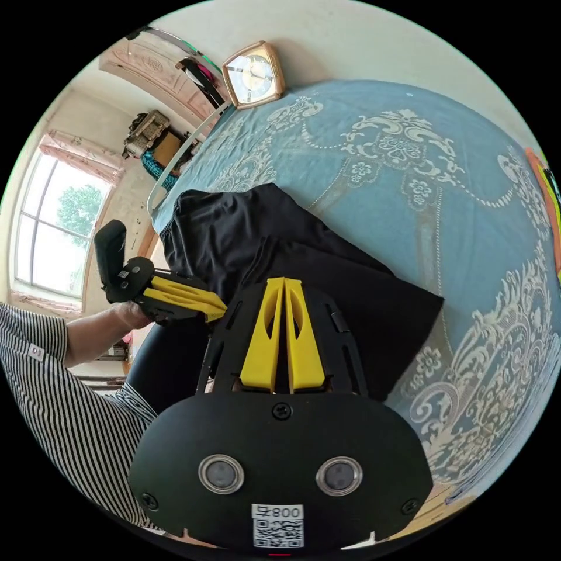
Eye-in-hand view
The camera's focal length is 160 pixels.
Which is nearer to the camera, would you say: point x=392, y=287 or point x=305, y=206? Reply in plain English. Point x=392, y=287, it seems.
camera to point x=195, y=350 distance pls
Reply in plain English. I'd estimate 0.335 metres.
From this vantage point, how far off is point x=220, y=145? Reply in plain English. Its depth is about 0.523 metres.
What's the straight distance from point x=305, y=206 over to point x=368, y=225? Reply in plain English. Somewhere around 0.115 metres.
